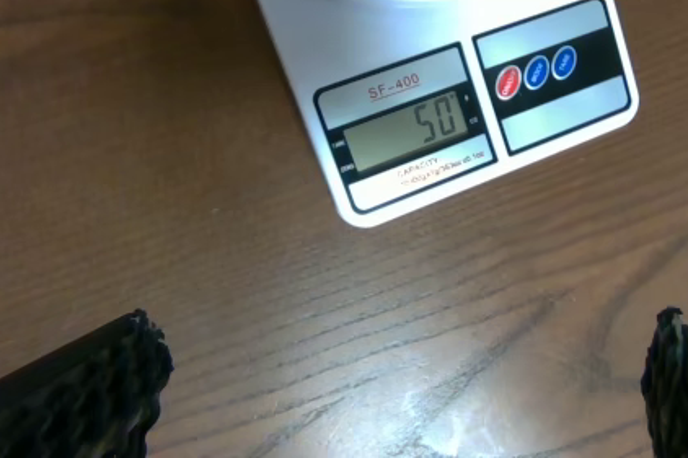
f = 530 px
The width across the display near 418,126 works out to 1.9 centimetres.
The length of the display near 418,126 is about 5.0 centimetres.
The z-distance from the camera to the display near 418,126 is 22.6 centimetres.
